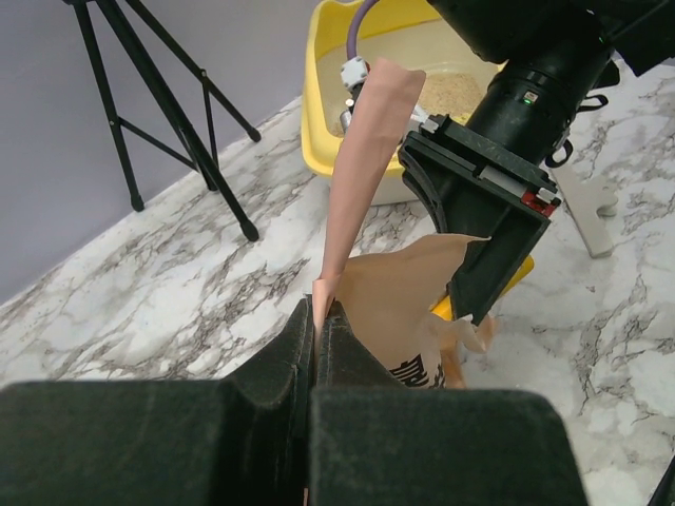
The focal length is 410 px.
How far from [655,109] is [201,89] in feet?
2.106

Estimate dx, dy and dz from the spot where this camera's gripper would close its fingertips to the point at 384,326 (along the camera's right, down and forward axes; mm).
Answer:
(26, 12, 37)

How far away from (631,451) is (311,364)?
0.331 m

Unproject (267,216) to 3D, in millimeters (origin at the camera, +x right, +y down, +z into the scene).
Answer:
(-101, -58, 575)

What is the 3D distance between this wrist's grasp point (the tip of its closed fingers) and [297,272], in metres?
0.350

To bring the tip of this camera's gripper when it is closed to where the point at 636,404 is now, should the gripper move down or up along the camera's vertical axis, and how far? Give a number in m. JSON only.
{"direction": "down", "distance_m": 0.097}

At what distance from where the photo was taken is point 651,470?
29.5 cm

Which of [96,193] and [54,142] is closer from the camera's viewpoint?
[54,142]

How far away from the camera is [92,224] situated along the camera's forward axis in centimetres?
63.7

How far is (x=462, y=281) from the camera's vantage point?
0.256m

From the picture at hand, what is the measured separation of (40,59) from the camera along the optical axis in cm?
51.0

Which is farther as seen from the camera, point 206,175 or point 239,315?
point 206,175

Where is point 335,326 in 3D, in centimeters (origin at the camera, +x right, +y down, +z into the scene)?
(-0.1, 1.9, 11.6)

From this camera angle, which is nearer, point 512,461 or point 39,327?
point 512,461

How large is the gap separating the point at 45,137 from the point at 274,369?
0.627 meters

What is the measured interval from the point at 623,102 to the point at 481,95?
189mm

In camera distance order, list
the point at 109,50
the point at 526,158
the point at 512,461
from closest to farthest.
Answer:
the point at 512,461
the point at 526,158
the point at 109,50

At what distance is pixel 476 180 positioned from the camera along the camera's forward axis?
0.247 metres

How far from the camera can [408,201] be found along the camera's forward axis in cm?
52.7

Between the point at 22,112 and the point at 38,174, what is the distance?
0.082m

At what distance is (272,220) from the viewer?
1.863ft

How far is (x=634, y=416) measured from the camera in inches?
12.52

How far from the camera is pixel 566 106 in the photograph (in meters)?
0.255

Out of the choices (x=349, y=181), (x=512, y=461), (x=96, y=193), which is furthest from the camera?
(x=96, y=193)

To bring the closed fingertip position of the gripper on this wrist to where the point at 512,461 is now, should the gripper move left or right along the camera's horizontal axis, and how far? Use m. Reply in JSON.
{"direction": "right", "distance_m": 0.019}

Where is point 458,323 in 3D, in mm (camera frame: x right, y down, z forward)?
(73, 40, 255)

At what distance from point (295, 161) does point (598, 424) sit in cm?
50.8
